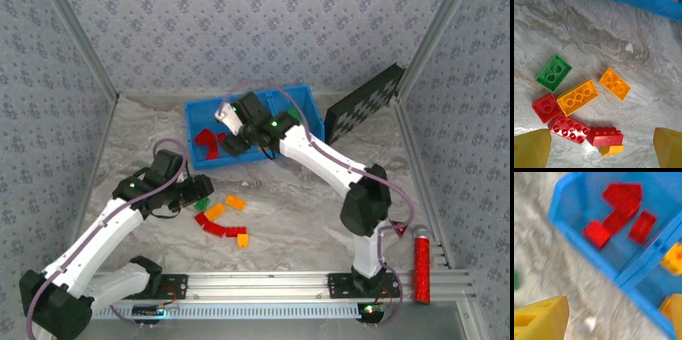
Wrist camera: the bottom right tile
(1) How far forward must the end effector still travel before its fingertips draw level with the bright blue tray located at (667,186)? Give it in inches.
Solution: about 11.3 in
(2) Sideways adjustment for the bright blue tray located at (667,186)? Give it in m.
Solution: right by 0.104 m
